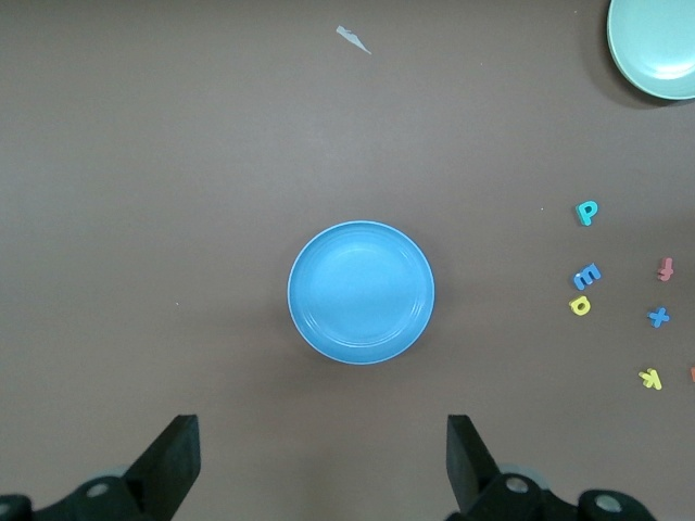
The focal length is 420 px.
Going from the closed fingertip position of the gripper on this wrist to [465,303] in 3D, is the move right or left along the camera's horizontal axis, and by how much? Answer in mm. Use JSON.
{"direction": "right", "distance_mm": 172}

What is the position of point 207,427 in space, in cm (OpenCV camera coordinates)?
(-20.8, 23.6, 61.1)

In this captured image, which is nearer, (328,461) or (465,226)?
(465,226)

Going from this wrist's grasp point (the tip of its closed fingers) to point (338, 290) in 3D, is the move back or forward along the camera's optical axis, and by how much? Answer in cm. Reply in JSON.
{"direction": "forward", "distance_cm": 41.7}

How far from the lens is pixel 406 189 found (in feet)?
1.88

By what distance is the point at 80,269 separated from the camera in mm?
576

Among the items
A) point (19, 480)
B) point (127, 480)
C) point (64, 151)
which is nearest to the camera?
point (127, 480)

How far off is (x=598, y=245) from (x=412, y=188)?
0.911 ft

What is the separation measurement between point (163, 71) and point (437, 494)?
0.71 metres

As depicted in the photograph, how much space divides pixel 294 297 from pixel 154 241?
0.681 ft

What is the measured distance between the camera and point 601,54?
1.818 feet

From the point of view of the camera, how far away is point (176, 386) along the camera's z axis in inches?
23.67

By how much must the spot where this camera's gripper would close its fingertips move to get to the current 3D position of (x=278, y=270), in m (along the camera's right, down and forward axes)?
(-0.090, -0.055, 0.418)

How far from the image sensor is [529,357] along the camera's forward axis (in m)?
0.61

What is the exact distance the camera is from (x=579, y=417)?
2.041ft

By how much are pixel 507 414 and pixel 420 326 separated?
0.20m

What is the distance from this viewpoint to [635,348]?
610 millimetres

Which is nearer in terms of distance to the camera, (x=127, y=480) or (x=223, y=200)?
(x=127, y=480)

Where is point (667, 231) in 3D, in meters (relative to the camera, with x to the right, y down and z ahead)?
(0.447, -0.047, 0.589)

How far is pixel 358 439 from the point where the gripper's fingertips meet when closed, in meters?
0.49

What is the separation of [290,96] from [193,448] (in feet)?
1.63

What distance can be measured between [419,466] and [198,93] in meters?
0.61

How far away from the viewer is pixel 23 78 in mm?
541

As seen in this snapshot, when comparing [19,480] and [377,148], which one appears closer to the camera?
[377,148]

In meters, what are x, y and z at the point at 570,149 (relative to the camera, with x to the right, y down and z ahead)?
(0.300, -0.158, 0.570)

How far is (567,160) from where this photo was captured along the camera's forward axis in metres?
0.57

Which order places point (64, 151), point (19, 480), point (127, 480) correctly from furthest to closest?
point (19, 480) > point (64, 151) > point (127, 480)
